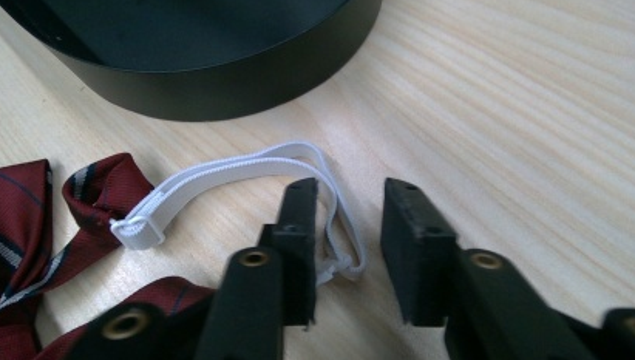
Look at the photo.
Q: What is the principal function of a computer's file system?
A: A file system organises how data is stored on and retrieved from a storage device.
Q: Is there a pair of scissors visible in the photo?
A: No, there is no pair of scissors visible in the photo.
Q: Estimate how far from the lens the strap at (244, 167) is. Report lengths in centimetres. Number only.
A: 11.2
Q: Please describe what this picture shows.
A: The picture shows a black gripper above a light wood-grain surface, with a dark red striped fabric item attached to a white strap and a dark, round-edged object behind it.
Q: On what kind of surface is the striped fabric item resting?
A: On a light wood-grain surface.
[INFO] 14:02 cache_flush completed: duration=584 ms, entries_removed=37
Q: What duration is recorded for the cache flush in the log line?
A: The recorded duration is 584 ms.
